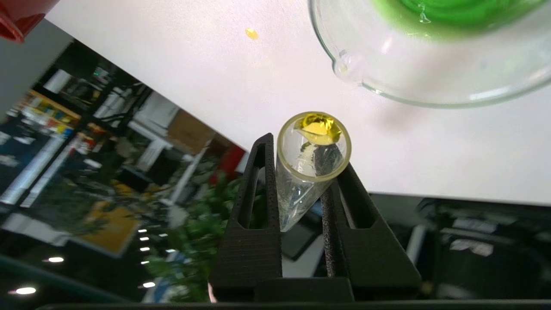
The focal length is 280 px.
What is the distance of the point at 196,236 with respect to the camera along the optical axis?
2206 millimetres

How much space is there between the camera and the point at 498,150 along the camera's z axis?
7.65 inches

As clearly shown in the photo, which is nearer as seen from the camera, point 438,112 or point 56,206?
point 438,112

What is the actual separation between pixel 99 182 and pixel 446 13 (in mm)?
2898

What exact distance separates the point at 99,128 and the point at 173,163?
0.95 m

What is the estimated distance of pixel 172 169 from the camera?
277.0cm

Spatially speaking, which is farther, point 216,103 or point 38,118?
point 38,118

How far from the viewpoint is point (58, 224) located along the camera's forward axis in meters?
2.82

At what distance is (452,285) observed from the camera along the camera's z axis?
0.30m

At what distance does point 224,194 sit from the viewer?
7.495ft

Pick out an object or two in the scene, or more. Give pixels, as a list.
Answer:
- low clear glass beaker (430, 64)

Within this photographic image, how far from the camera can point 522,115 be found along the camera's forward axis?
0.16 metres

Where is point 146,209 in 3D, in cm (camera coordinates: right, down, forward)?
(-127.2, 56.4, 277.9)

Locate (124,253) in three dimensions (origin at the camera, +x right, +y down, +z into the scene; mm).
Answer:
(-1656, 1125, 3072)

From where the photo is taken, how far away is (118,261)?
3242mm

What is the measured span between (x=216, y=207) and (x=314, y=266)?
1247 mm

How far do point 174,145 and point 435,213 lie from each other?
2427mm

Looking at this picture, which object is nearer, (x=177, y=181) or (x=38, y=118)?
(x=38, y=118)
